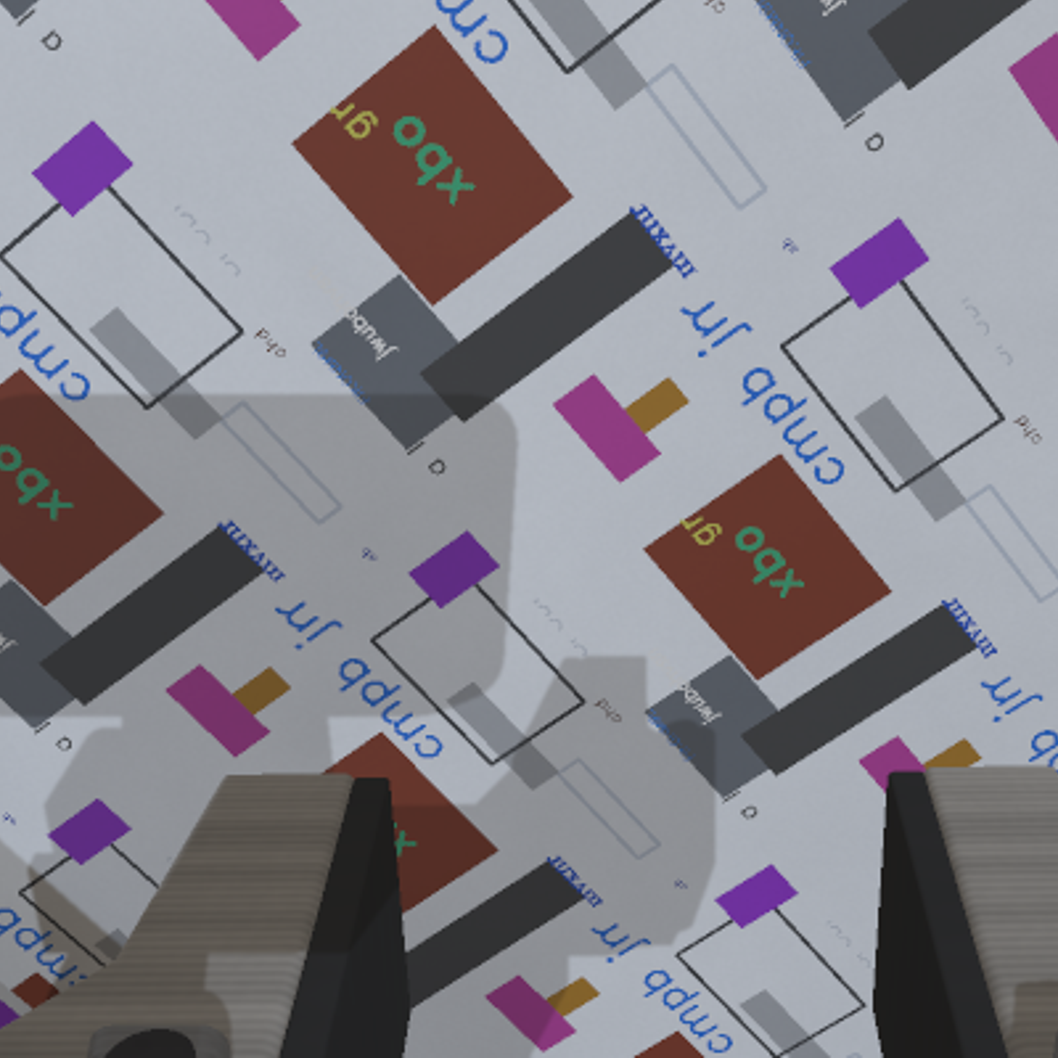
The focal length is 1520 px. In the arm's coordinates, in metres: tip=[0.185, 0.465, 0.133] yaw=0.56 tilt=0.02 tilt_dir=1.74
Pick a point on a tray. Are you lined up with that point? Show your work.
Tray: at (617, 379)
Going straight down, the gripper lands at: (626, 370)
Gap right in the picture: about -0.001 m
Gap up in the picture: about -0.002 m
Picture right, in the arm's axes = (cos(yaw), sin(yaw)) = (cos(0.56), sin(0.56)) = (0.847, 0.531)
Picture up, in the arm's axes = (-sin(yaw), cos(yaw)) = (-0.531, 0.847)
Move = gap right * picture right + gap up * picture up = -0.001 * (0.847, 0.531) + (-0.002) * (-0.531, 0.847) = (0.000, -0.002) m
Goal = tip + move = (0.185, 0.465) + (0.000, -0.002) = (0.185, 0.463) m
Length of the move = sqrt(0.000^2 + (-0.002)^2) = 0.002 m
Lined up (within 0.02 m)? 0.002 < 0.02, so yes
